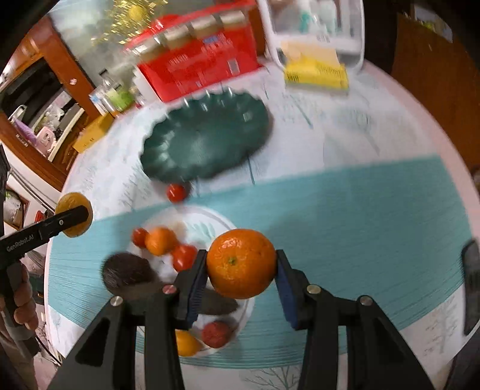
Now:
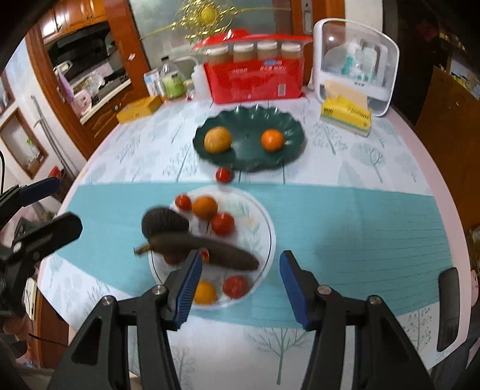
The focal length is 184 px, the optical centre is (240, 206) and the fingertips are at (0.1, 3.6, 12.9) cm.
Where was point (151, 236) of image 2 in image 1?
[114, 292]
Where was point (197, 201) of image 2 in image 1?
[152, 235]
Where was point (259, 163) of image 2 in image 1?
[216, 166]
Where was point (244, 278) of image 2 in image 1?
[225, 321]
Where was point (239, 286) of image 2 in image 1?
[222, 331]
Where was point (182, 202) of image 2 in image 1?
[138, 239]
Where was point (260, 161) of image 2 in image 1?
[218, 162]
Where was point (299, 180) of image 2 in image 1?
[273, 173]
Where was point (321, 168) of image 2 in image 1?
[298, 150]
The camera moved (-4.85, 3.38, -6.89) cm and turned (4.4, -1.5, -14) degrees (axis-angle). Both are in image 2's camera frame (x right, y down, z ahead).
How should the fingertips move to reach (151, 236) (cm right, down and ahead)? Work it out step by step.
Same point in image 1: (114, 292)
Lens distortion: too large to triangulate
Depth ≈ 23.2 cm
Right of the camera ≈ -12.4 cm
Down from the camera ≈ 4.2 cm
Offset = (right, down, depth) − fingertips = (-12.4, 4.2, 23.2) − (0.1, 3.6, 12.9) = (-12.5, 0.6, 10.3) cm
Would the fingertips close on that exact spot? no
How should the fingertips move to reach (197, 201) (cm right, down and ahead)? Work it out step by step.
Same point in image 1: (152, 235)
Lens distortion: too large to triangulate
Depth ≈ 27.1 cm
Right of the camera ≈ -6.5 cm
Down from the camera ≈ -0.8 cm
Offset = (right, down, depth) − fingertips = (-6.5, -0.8, 27.1) − (0.1, 3.6, 12.9) = (-6.6, -4.4, 14.2) cm
Would the fingertips close on that exact spot? no
